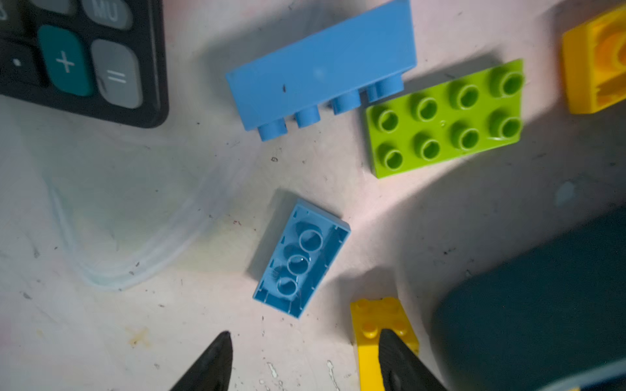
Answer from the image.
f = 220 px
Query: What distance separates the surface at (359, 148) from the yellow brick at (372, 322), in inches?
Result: 3.6 inches
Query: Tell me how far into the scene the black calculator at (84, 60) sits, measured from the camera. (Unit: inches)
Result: 3.5 inches
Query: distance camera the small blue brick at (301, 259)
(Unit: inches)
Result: 5.1 inches
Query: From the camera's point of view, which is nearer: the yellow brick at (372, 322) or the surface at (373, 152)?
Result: the surface at (373, 152)
